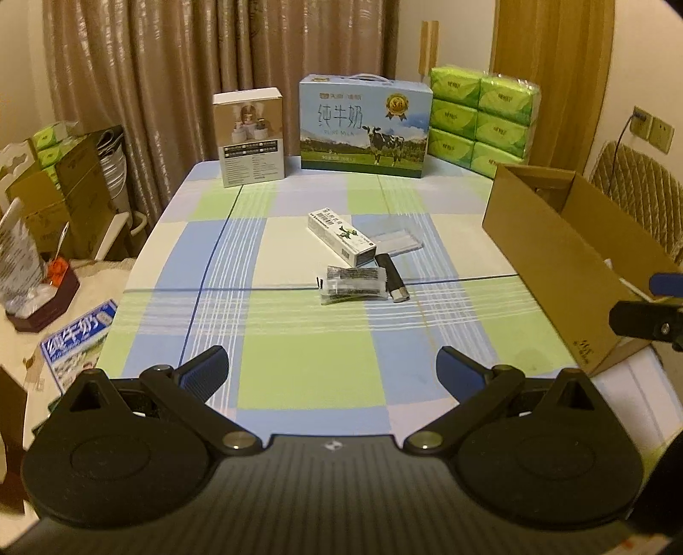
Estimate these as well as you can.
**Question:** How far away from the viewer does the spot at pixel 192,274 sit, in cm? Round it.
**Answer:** Close to 43 cm.

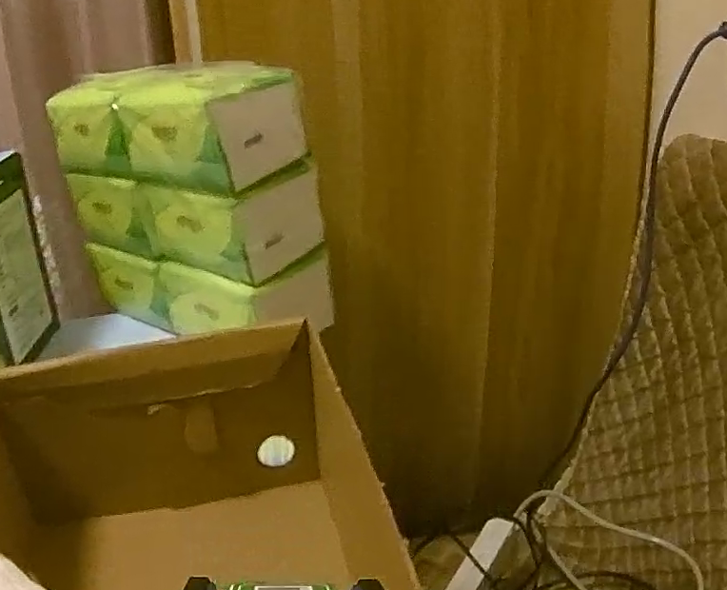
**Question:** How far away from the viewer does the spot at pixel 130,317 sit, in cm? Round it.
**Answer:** Close to 73 cm.

